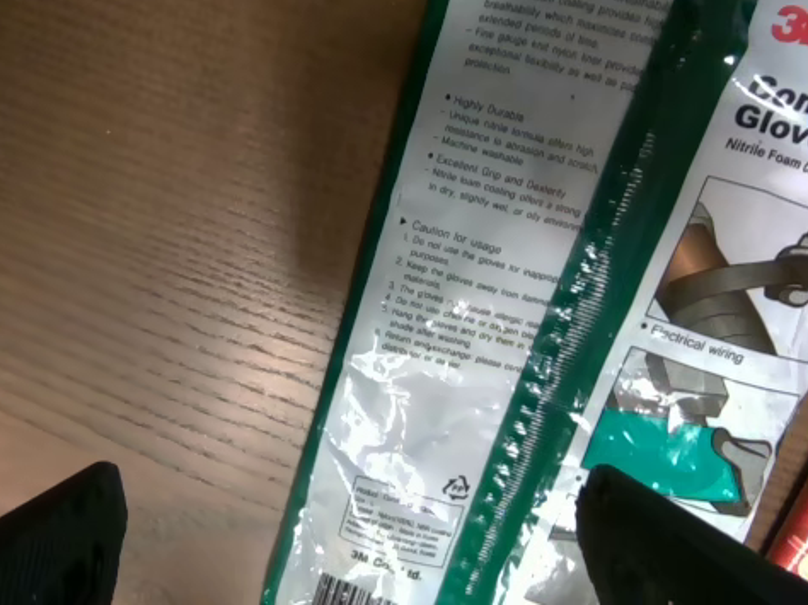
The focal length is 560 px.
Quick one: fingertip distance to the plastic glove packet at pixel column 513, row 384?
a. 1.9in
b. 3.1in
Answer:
b
